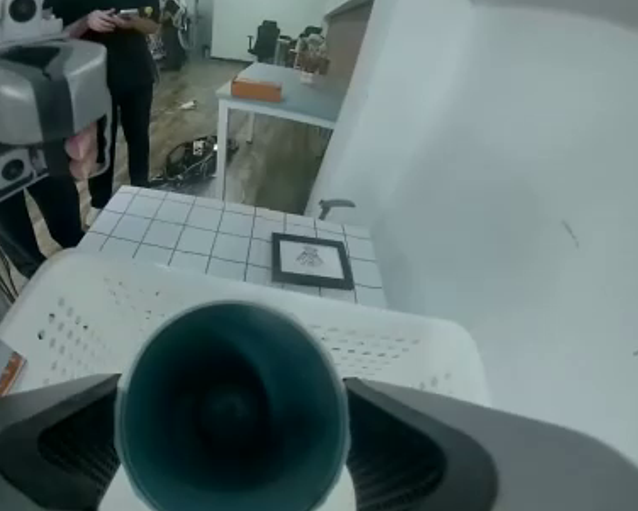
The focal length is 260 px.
Camera distance of the white basket near 418,340 in cm? Number only.
Answer:
22.6
how far apart the white basket near 418,340 and point 302,111
Report lengths in cm. Number only.
Answer:
125.9
How far off is point 343,213 from point 307,190 in cm? Number only.
Answer:
119.1
I'd like the distance from the camera to point 307,190. Report lengths in cm. Number only.
Answer:
215.0
Quick check: how far is point 340,294 from point 209,247 in cm? Number only.
Answer:
25.6
Give the depth of point 340,294 relative to the camera. Report lengths in cm. Number only.
Answer:
46.9
